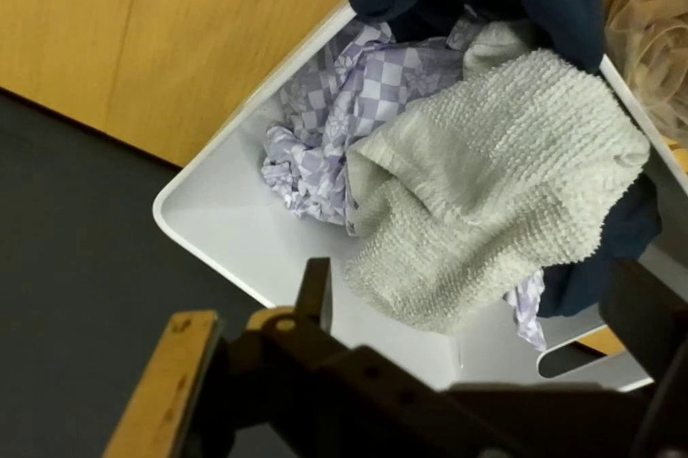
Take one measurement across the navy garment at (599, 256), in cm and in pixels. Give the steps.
True size ~ 12.5 cm
Opposite edges: (539, 316), (656, 202)
Size in the image = sqrt((656 - 539)**2 + (316 - 202)**2) = 163 px
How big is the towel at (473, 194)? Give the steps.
True size ~ 20.3 cm
Opposite edges: (346, 265), (622, 111)
Size in the image = sqrt((622 - 346)**2 + (265 - 111)**2) = 316 px
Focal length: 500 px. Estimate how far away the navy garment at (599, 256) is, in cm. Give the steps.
Depth = focal length * true size / size in the image = 500 * 12.5 / 163 = 38.3 cm
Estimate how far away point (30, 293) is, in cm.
38.9
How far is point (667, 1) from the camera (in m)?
0.272
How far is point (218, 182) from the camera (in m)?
0.415
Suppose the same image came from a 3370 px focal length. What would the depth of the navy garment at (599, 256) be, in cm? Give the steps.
Depth = focal length * true size / size in the image = 3370 * 12.5 / 163 = 258.4 cm
